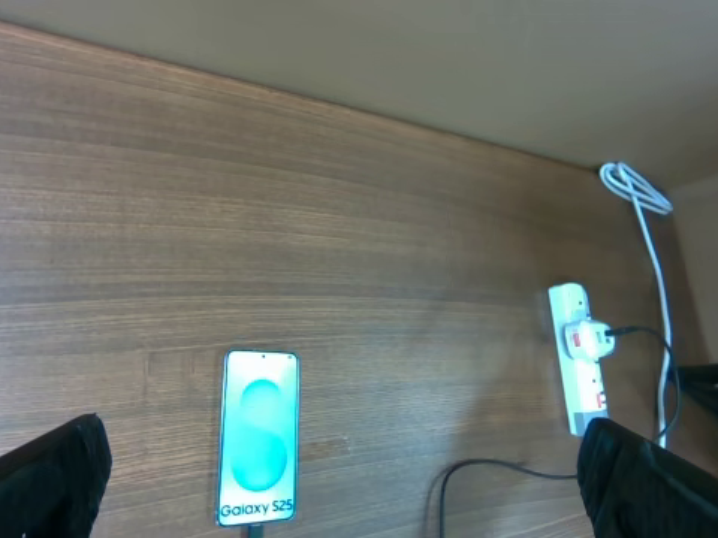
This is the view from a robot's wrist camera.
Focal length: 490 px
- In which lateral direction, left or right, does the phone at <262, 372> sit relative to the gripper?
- left
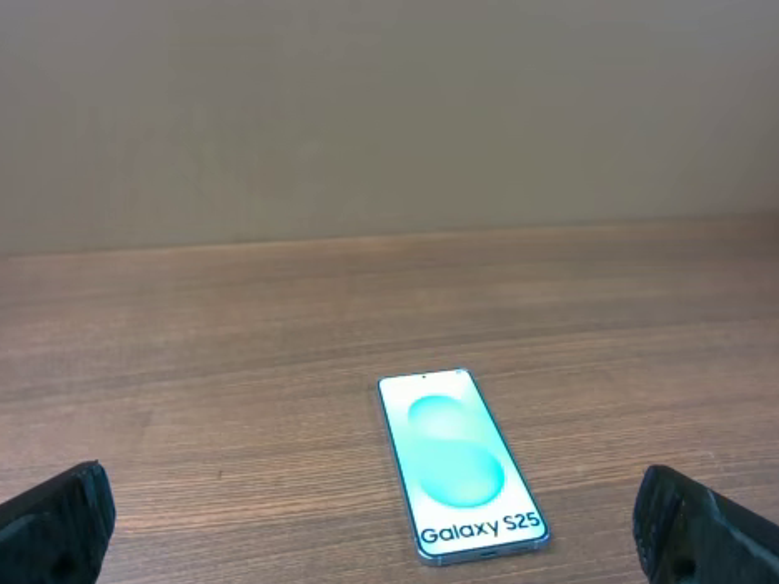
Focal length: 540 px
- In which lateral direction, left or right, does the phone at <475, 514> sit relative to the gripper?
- right
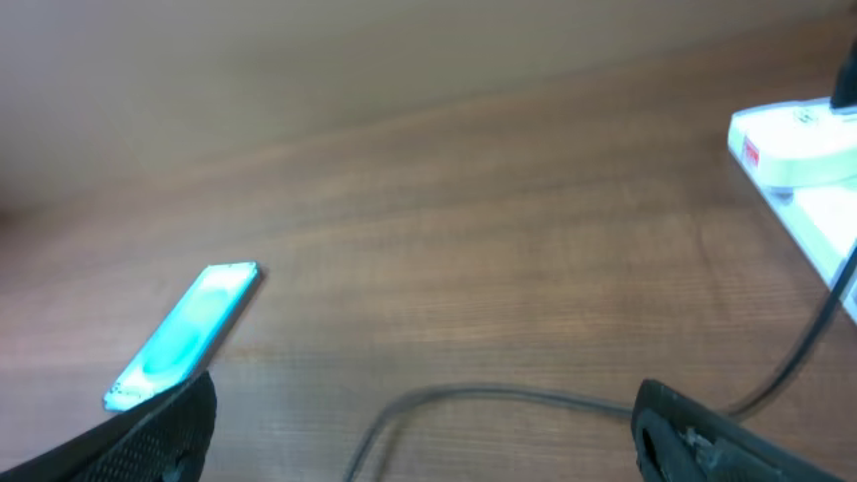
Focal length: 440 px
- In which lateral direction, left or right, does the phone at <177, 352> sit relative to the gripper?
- left
